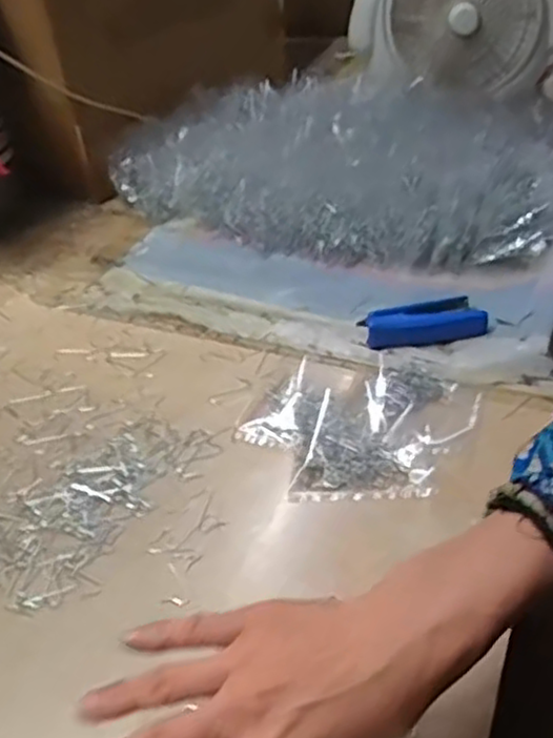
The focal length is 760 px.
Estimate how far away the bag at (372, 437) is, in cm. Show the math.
Opposite edges: (251, 409), (469, 432)
True size ≈ 16.0 cm
Apparent size = √((469 - 251)² + (432 - 409)²) = 219 px
Depth = focal length × true size / apparent size = 760 × 16.0 / 219 = 55.5 cm
